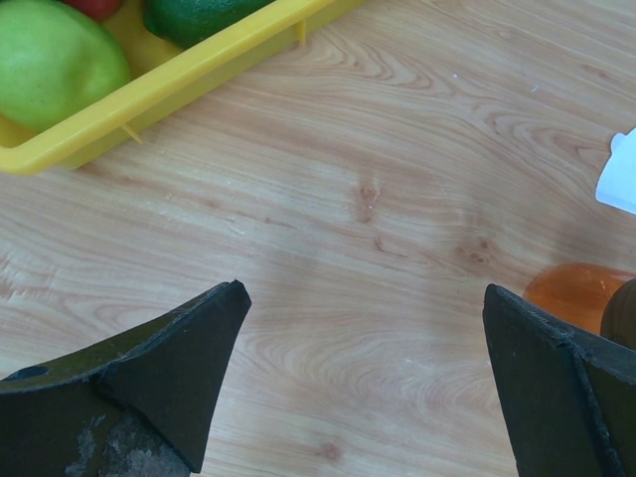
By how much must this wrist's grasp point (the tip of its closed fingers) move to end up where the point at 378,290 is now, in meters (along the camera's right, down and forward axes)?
(0.027, 0.017, 0.144)

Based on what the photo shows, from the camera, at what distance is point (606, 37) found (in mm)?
323

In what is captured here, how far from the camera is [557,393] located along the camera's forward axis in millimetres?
88

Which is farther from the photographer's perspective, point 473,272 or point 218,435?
point 473,272

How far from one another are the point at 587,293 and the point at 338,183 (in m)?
0.19

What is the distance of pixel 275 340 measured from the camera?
28.5 cm

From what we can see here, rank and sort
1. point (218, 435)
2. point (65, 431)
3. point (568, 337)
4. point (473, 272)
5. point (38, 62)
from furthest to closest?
point (473, 272), point (218, 435), point (38, 62), point (568, 337), point (65, 431)

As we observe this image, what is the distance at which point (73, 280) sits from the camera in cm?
28.1

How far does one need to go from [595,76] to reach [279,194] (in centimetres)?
26.6

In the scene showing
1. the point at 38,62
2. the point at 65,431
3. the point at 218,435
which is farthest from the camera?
the point at 218,435

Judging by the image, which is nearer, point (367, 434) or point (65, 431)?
point (65, 431)

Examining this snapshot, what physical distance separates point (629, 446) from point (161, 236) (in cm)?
27.2

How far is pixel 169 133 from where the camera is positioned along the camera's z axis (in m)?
0.29

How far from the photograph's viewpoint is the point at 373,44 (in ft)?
1.01

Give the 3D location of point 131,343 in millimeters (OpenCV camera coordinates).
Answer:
(-39, 22, 95)

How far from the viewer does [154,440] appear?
0.305ft

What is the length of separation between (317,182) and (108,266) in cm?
14.3

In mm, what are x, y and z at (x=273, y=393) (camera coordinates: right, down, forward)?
(-28, 100, 282)

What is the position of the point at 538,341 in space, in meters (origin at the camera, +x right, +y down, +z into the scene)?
(0.053, 0.025, 0.098)

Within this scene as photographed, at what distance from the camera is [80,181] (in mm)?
287

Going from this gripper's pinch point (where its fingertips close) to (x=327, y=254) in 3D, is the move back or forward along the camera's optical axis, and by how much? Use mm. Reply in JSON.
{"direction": "forward", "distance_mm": 144}

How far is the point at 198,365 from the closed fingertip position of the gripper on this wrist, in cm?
5.8

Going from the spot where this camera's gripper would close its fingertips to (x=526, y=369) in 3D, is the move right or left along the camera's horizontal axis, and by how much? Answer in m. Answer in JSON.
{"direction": "right", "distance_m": 0.039}

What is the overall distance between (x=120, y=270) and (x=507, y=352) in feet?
0.80

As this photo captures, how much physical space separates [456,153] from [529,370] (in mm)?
229

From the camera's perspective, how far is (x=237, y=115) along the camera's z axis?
0.977ft
